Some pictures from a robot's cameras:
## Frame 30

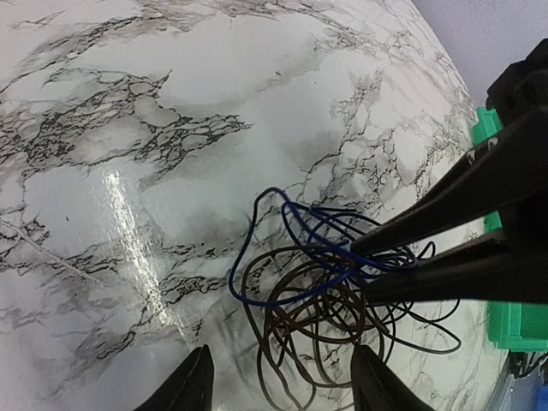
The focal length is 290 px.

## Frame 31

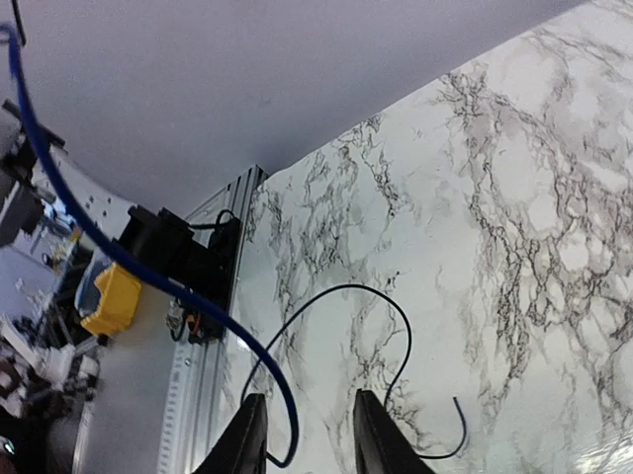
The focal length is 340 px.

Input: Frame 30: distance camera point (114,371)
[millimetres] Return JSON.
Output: {"value_mm": 96}
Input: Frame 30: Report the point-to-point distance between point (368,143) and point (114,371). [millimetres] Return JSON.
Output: {"value_mm": 224}
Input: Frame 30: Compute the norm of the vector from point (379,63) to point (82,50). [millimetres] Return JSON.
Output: {"value_mm": 280}
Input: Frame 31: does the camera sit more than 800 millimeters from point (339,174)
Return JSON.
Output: {"value": false}
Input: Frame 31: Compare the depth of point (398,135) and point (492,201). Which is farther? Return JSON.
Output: {"value": "point (398,135)"}
